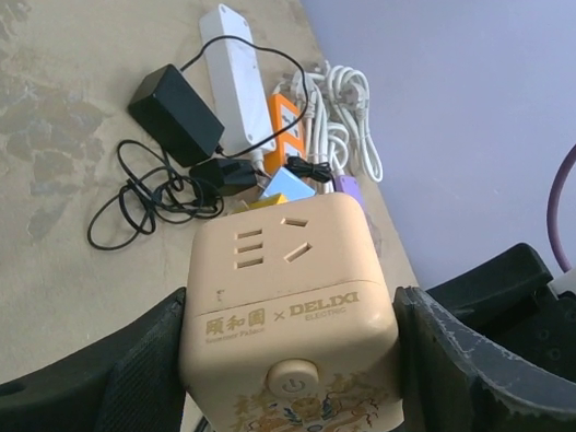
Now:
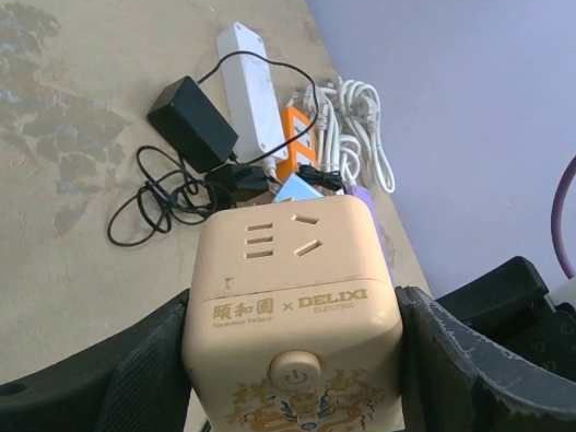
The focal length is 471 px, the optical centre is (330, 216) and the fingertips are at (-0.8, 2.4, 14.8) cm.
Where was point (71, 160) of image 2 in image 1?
[46, 158]
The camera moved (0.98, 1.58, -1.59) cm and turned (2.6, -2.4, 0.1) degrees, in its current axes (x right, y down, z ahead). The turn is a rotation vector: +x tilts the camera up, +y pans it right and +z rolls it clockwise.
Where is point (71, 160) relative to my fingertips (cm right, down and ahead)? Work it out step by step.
Same point in image 1: (46, 158)
Lens distortion: small
Without the rotation = (46, 158) rotated by (-2.6, 2.4, -0.1) degrees = (73, 181)
Shift in y = 181 - 160 = 21 px
Pixels from centre = 181 - 216 = -35 px
Depth = (focal length × move down - pixels from centre × move ahead) / shift = (471 × 1.58 - (-35) × (-1.59)) / 21 = (744.18 - 55.65) / 21 = 688.53 / 21 = 32.8 cm
Right of the camera ≈ -18.2 cm
Down from the camera ≈ -3.9 cm
From the fingertips = (right, down, depth) - fingertips = (-18.2, -3.9, 32.8) - (-0.8, 2.4, 14.8) = (-17.4, -6.3, 18.0) cm
Between the fingers? no
